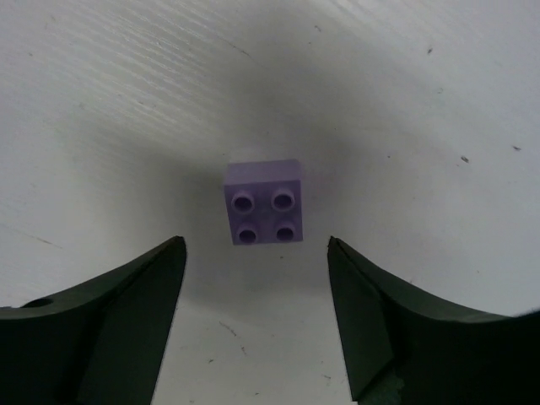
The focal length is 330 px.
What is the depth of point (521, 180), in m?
0.151
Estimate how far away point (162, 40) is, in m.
0.120
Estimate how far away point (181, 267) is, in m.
0.142
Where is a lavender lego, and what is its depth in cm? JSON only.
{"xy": [263, 194], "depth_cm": 13.4}
